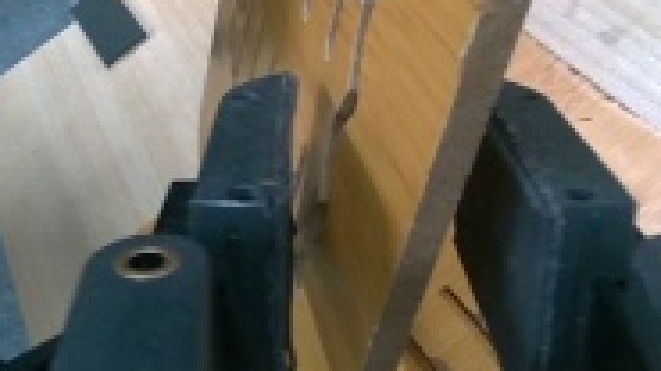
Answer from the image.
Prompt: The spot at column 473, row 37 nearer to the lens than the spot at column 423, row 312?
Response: Yes

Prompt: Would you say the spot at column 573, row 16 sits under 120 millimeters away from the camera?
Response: No

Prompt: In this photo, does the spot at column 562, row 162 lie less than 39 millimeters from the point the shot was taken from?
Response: No

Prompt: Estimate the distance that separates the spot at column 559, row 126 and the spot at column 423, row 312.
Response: Approximately 117 millimeters

